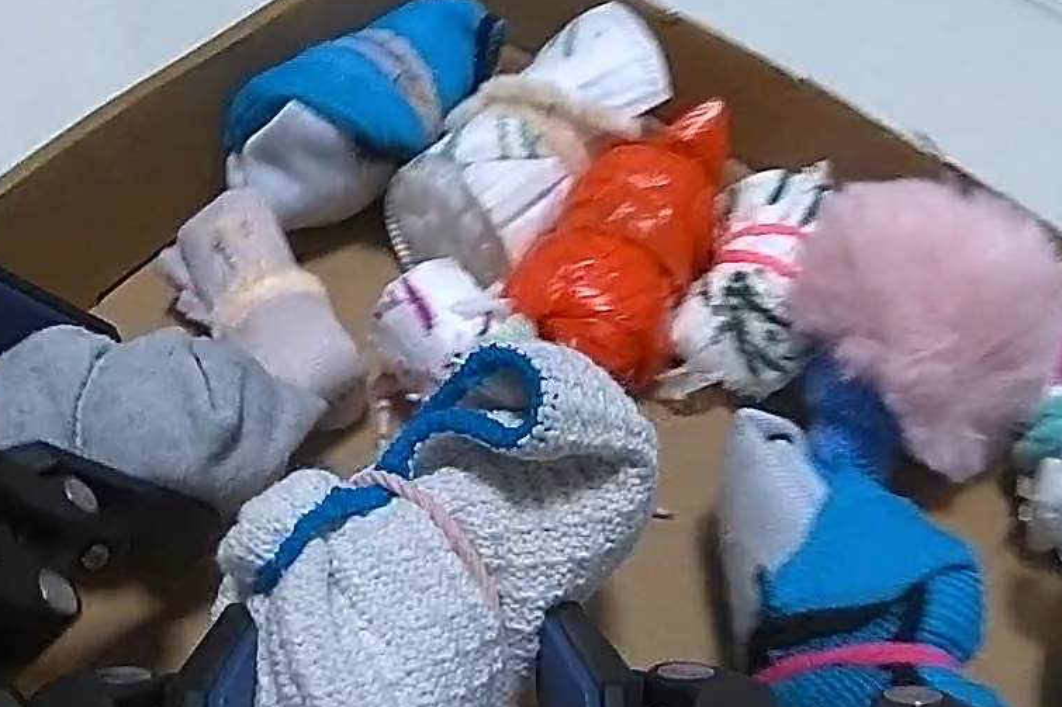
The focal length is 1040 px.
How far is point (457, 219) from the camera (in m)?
0.243
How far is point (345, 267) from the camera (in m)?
0.272
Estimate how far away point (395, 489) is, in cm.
13.6
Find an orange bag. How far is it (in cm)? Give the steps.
Location: (601, 284)
Endpoints: (573, 184), (706, 264)
Span in pixels = sqrt((706 - 573)**2 + (264 - 184)**2) = 155 px
Real span ~ 3.7 cm
Distance from the camera = focal length * real span / span in pixels = 1040 * 3.7 / 155 = 24.8 cm
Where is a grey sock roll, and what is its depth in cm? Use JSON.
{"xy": [179, 411], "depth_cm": 19.0}
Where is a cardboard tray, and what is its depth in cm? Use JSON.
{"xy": [85, 214], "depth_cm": 25.4}
